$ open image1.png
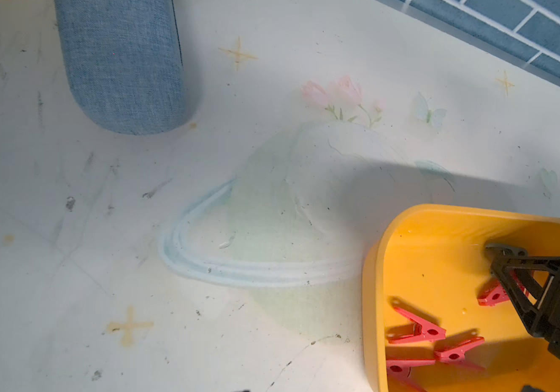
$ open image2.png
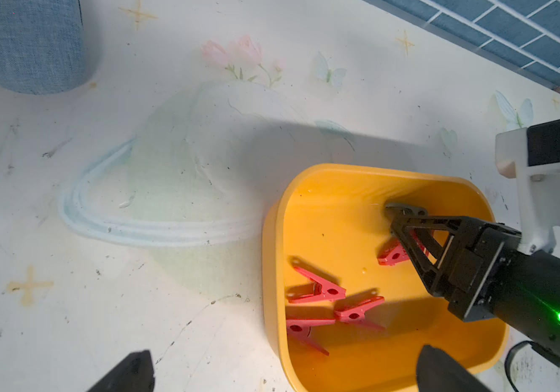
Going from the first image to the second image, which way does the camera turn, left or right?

Right.

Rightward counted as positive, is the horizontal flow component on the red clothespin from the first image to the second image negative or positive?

Negative.

